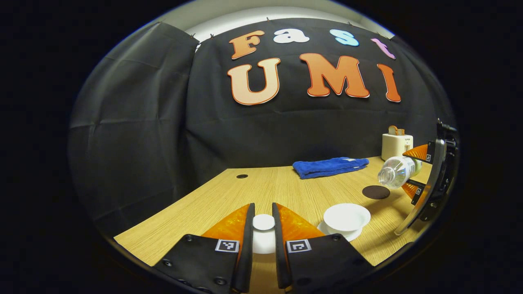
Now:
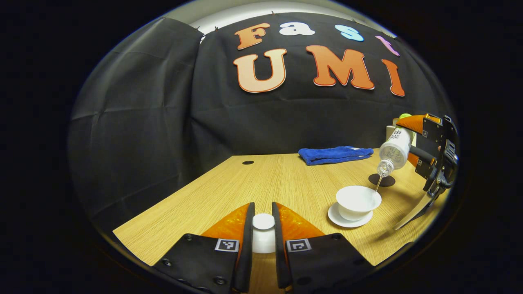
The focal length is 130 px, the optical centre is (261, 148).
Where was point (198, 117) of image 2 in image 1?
[193, 130]
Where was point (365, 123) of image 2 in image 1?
[360, 132]
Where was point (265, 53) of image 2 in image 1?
[259, 63]
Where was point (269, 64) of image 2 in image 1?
[262, 75]
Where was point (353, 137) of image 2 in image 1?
[348, 148]
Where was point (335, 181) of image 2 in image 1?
[328, 196]
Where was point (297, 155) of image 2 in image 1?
[291, 168]
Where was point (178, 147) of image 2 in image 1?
[173, 160]
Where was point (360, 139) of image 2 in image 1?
[355, 150]
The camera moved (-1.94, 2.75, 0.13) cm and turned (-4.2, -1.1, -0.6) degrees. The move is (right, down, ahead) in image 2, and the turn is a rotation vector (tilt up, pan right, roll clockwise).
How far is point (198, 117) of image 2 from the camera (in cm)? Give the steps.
Match in image 1: (193, 130)
Lens distortion: too large to triangulate
Depth by eye ≈ 74.4 cm
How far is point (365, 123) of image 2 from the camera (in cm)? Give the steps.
Match in image 1: (360, 132)
Lens distortion: too large to triangulate
Depth by eye ≈ 55.3 cm
